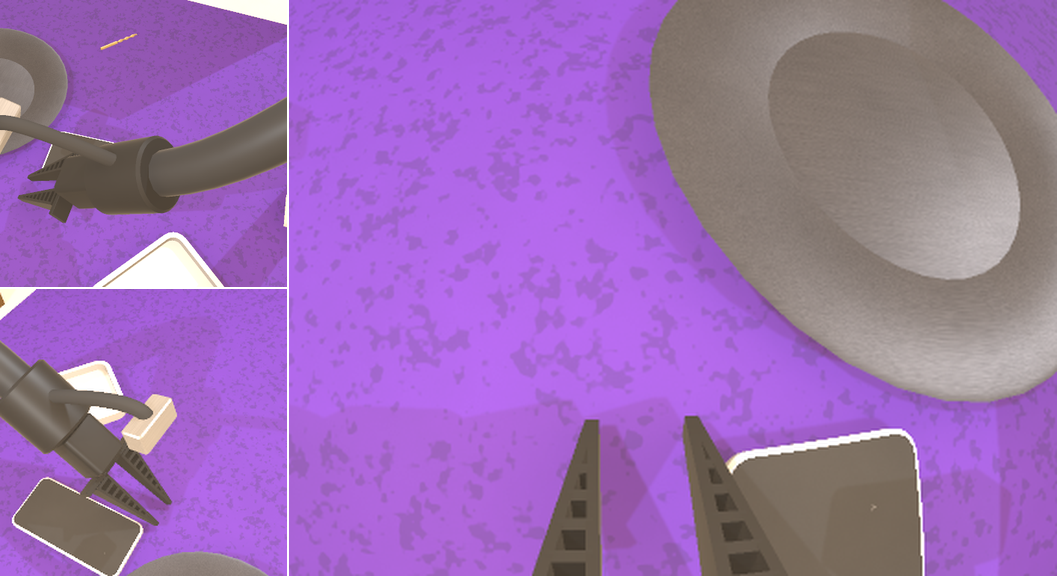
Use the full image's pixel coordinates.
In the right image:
(1) Fingertips to the plate at (x=882, y=181), what's the distance?
Options: 7.2 cm | 13.8 cm
Solution: 13.8 cm
